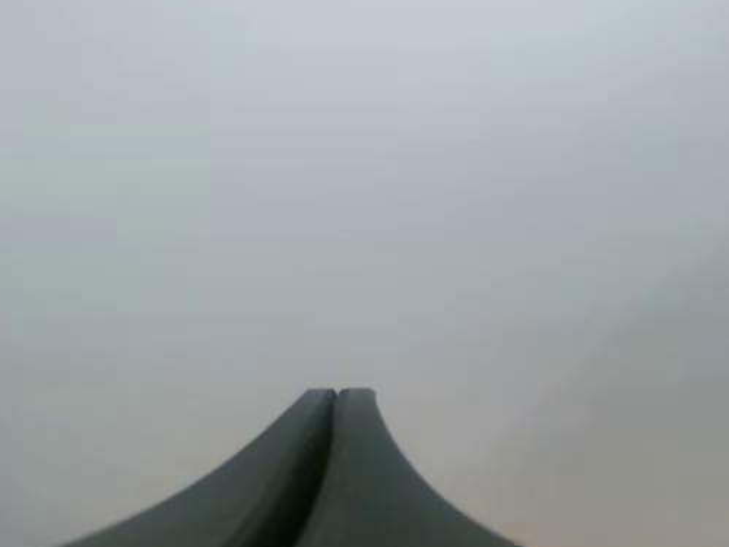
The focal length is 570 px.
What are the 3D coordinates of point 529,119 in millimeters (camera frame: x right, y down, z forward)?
(137, -128, 465)

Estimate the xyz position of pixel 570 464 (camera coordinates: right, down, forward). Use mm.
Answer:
(191, 177, 508)

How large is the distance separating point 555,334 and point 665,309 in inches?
3.88

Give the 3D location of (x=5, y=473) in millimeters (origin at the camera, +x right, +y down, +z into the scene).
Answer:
(-340, 190, 557)

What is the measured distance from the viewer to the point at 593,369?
19.45 inches

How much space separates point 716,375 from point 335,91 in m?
0.42

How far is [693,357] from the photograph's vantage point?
48.4 centimetres

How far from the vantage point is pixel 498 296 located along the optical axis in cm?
49.2

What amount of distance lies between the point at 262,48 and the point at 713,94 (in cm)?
37.5

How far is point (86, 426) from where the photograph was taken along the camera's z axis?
543mm

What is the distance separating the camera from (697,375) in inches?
19.12

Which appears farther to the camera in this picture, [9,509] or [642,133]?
[9,509]

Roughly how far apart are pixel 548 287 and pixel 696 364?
0.15 meters

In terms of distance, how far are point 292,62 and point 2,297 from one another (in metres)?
0.33

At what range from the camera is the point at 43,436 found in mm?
548

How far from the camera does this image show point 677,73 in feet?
1.48

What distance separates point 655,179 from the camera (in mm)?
464

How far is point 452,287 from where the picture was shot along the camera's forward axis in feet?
1.62

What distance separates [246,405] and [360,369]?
4.37 inches
